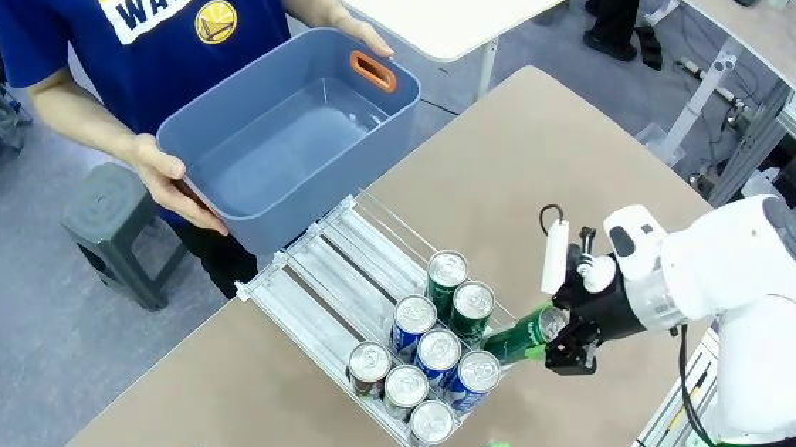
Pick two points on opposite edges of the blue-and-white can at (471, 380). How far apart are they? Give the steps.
True size ~ 4.7 cm
Endpoints: (458, 367), (486, 395)
Apparent size = sqrt((486 - 458)**2 + (395 - 367)**2) = 40 px
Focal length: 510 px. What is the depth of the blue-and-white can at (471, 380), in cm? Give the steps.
Depth = focal length * true size / apparent size = 510 * 4.7 / 40 = 59.9 cm
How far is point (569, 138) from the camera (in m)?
0.87
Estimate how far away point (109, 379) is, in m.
1.66
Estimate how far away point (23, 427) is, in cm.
158.9
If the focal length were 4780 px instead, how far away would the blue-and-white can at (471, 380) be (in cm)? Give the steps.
Depth = focal length * true size / apparent size = 4780 * 4.7 / 40 = 561.6 cm
